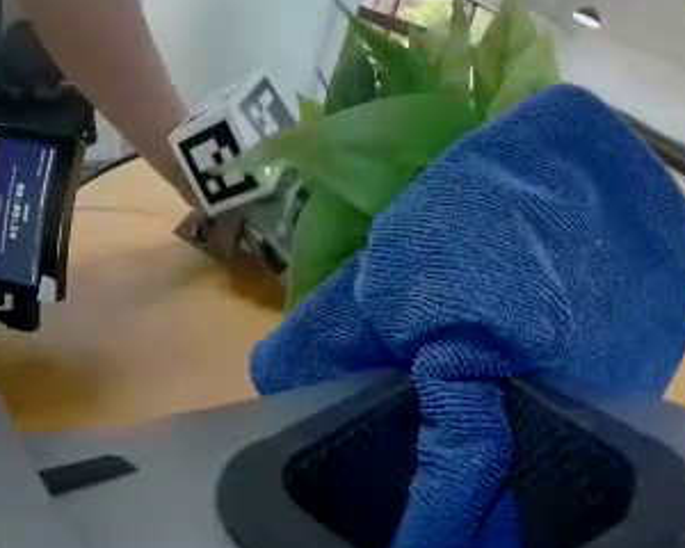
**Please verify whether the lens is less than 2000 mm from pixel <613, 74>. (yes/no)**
No.

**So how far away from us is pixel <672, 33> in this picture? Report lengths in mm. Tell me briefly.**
Measured from the camera, pixel <672, 33> is 2853 mm away.

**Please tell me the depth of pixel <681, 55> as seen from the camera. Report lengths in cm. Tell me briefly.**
Pixel <681, 55> has a depth from the camera of 288.8 cm.

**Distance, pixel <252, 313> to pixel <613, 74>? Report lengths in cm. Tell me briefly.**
The estimated distance from pixel <613, 74> to pixel <252, 313> is 682.5 cm.

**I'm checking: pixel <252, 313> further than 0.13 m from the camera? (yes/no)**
Yes.

